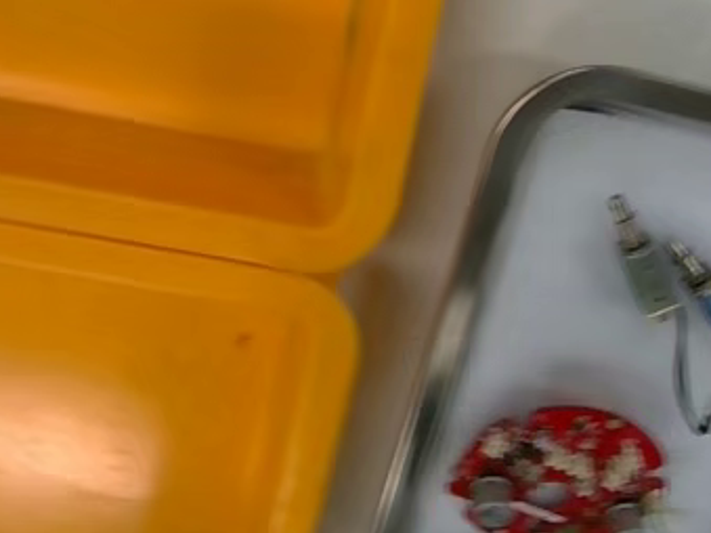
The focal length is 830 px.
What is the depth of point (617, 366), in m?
0.351
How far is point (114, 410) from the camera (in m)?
0.354
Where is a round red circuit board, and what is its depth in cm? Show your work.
Location: (548, 473)
Edge pixels: (449, 482), (658, 470)
Span in pixels = sqrt((658 - 449)**2 + (482 - 470)**2) = 209 px
Physical span ~ 9.1 cm
Distance from the camera = focal length * physical span / span in pixels = 830 * 9.1 / 209 = 36.1 cm
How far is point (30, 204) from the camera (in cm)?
25.6
